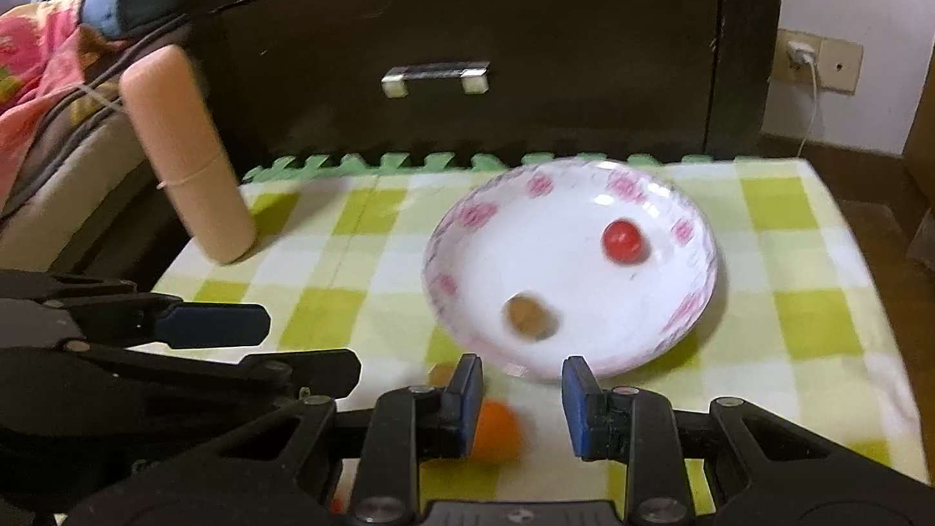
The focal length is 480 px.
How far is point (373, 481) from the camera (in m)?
0.064
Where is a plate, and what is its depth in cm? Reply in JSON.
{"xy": [524, 231], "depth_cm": 35.1}
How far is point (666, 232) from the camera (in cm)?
32.3
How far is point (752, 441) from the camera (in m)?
0.072
